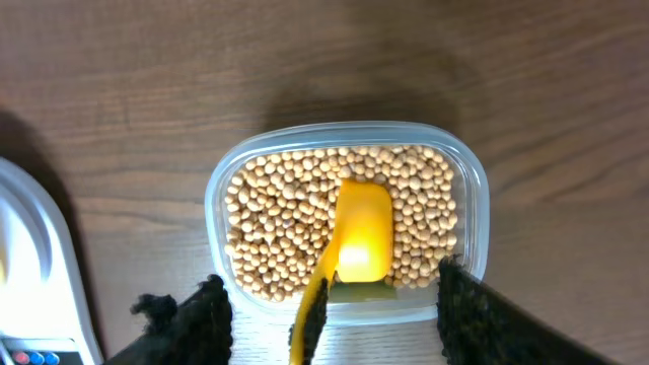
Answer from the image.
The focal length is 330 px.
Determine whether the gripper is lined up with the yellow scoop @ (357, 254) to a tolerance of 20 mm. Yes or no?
No.
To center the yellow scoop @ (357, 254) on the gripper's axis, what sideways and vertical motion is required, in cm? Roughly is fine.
2 cm to the right, 4 cm down.
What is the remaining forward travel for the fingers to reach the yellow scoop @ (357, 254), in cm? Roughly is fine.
8 cm.
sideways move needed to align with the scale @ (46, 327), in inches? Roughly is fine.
9 in to the left.
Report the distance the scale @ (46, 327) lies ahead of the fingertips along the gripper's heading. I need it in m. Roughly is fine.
0.13 m.
